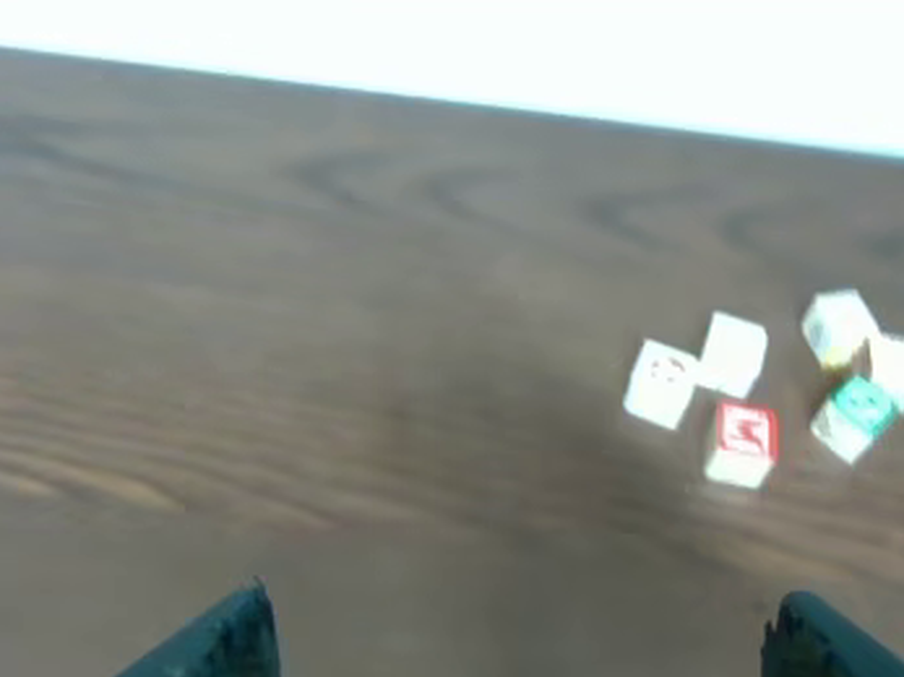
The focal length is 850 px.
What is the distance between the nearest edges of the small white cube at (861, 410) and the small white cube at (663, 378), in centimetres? 7.2 cm.
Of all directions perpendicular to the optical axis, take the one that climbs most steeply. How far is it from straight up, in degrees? 53 degrees.
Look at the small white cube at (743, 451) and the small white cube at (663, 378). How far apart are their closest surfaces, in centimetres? 1.5 cm.
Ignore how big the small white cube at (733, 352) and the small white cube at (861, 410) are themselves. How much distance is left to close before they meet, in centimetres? 3.8 cm.
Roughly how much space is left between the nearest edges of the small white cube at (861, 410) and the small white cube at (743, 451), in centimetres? 3.5 cm.
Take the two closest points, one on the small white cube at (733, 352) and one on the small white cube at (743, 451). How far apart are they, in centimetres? 2.5 cm.
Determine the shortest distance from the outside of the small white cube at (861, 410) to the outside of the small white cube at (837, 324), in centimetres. 2.7 cm.
